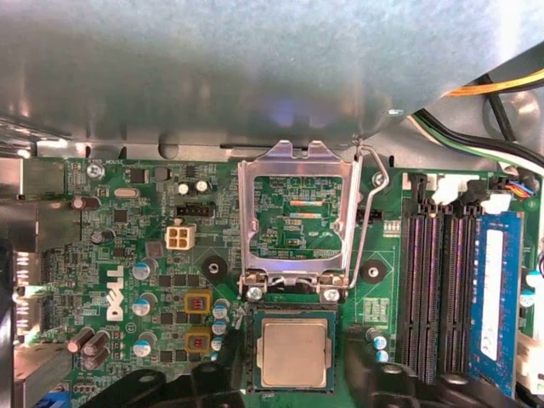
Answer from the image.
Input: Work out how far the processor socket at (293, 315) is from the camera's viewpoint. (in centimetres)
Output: 15.5 centimeters
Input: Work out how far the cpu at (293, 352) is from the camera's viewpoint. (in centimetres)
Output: 15.3 centimeters
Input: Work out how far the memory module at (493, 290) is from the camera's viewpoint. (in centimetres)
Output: 13.9 centimeters
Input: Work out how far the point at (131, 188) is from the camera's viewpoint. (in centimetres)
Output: 15.6 centimeters
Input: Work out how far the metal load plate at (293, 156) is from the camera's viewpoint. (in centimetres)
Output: 13.0 centimeters
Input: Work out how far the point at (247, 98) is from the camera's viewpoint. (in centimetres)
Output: 8.0 centimeters
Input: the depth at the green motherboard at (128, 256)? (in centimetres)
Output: 15.8 centimeters
